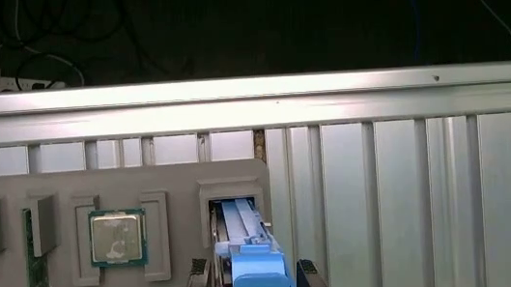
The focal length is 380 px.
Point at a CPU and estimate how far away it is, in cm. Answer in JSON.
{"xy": [117, 237], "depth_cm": 25.0}
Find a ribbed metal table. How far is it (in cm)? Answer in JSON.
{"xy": [409, 182], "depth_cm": 28.0}
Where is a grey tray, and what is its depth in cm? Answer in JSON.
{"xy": [178, 182], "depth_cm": 26.4}
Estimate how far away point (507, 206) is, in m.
0.283
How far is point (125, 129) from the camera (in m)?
0.270
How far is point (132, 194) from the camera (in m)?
0.260
